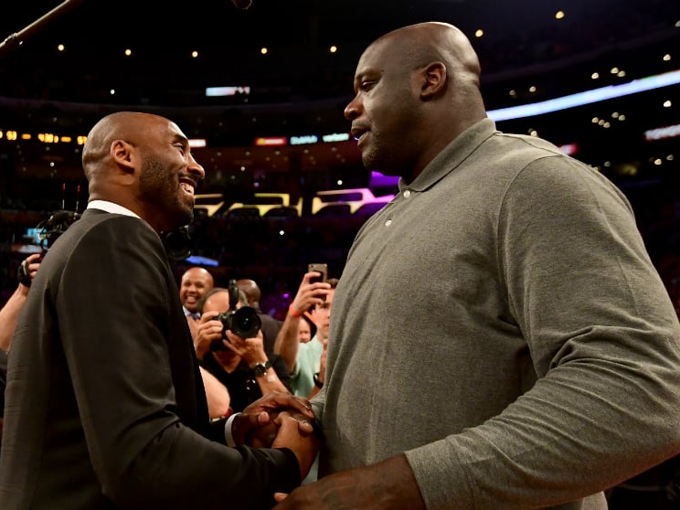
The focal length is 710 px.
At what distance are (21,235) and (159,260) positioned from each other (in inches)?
943

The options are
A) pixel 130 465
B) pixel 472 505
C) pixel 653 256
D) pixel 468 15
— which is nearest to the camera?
pixel 472 505

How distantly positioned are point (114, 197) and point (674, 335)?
4.64 ft

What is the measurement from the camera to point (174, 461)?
1382mm

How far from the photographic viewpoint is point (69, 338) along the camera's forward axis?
57.5 inches

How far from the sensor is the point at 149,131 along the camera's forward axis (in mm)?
1970

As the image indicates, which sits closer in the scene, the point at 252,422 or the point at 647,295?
the point at 647,295

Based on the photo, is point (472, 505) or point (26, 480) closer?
point (472, 505)

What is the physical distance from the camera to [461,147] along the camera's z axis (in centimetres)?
145

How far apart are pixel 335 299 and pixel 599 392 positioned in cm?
70

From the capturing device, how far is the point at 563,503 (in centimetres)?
107

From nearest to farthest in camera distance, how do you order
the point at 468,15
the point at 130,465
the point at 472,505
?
the point at 472,505 < the point at 130,465 < the point at 468,15

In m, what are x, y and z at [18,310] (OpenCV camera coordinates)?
(-2.00, 0.34, 4.41)

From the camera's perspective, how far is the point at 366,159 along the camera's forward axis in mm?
1631

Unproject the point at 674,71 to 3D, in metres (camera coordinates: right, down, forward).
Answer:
(8.66, -4.75, 18.65)

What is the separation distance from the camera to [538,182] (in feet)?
3.84

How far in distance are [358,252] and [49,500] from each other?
84 cm

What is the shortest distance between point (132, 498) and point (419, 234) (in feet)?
2.44

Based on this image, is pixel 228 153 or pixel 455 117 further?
pixel 228 153

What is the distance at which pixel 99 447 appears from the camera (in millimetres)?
1381

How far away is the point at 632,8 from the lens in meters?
21.3

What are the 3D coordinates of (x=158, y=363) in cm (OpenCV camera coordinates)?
(-38, 22, 147)

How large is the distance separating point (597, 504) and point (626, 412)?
410 millimetres
